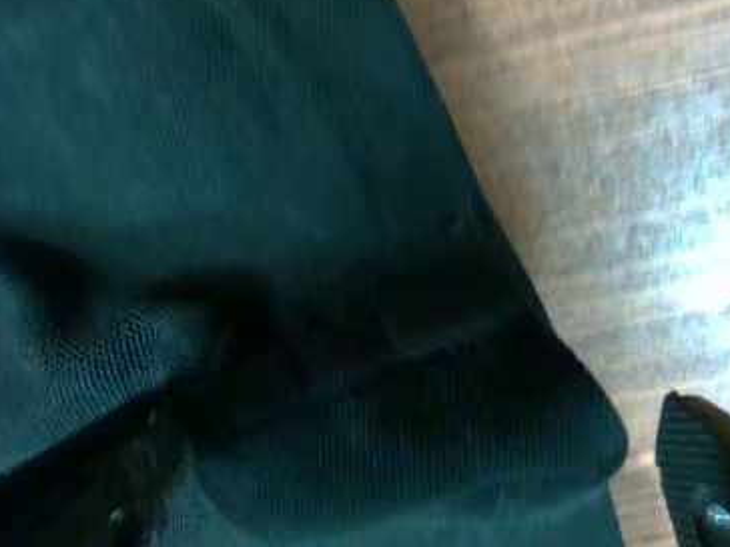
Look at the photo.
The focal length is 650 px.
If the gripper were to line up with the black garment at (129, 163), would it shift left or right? Left
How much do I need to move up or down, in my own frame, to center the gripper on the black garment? 3.0 centimetres up
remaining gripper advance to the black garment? Around 2.7 centimetres
